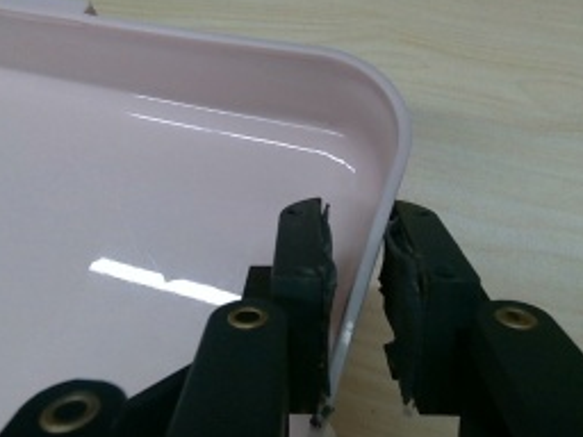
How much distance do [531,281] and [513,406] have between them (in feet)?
0.459

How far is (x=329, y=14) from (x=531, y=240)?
141 millimetres

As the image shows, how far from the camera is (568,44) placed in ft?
0.678

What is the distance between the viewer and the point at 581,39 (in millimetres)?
206

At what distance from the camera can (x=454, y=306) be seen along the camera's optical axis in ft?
0.237

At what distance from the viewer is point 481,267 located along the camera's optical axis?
0.185 m

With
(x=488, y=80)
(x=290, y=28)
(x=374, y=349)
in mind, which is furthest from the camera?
(x=290, y=28)

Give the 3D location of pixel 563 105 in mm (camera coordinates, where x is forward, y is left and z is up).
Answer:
(198, -113, 47)

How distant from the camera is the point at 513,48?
0.212 m

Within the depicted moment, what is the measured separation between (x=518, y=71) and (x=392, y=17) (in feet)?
0.208

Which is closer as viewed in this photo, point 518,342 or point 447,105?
point 518,342

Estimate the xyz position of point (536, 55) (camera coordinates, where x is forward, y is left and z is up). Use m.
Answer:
(0.208, -0.106, 0.071)

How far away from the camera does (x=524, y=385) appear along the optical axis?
5.7 cm

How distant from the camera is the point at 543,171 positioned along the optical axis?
0.192 meters

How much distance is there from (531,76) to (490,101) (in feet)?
0.068

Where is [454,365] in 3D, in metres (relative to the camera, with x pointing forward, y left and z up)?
(0.075, -0.025, -0.022)

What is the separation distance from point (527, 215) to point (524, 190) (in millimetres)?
10

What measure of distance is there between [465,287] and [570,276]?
13.2 centimetres

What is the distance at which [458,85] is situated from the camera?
21.2 cm

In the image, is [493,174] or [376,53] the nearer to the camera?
[493,174]

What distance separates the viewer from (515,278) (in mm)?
181

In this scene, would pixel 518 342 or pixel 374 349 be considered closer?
pixel 518 342

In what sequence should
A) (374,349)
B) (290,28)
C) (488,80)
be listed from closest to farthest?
(374,349) < (488,80) < (290,28)
